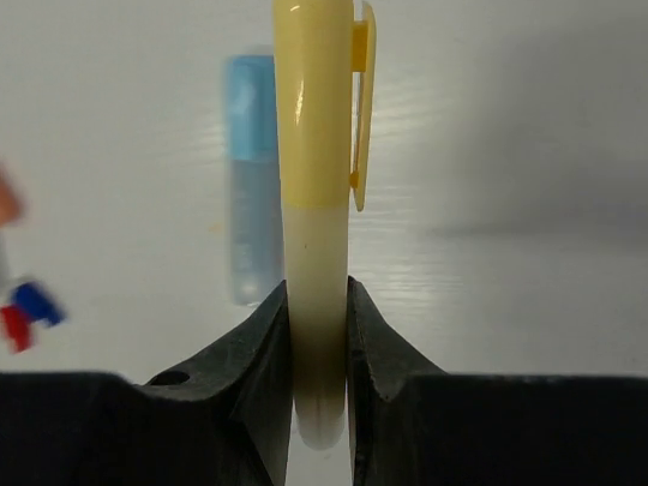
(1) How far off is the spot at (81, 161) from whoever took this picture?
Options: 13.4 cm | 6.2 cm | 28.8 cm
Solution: 28.8 cm
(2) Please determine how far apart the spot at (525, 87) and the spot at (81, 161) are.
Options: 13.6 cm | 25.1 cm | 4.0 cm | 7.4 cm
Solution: 25.1 cm
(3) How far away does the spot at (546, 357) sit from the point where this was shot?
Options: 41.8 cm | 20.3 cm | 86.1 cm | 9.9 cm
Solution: 20.3 cm
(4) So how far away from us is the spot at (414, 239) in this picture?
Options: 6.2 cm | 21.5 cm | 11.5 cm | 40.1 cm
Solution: 21.5 cm
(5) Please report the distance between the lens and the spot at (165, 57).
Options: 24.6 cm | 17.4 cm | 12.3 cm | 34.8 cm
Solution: 24.6 cm
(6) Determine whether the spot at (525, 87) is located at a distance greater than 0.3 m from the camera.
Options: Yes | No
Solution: No
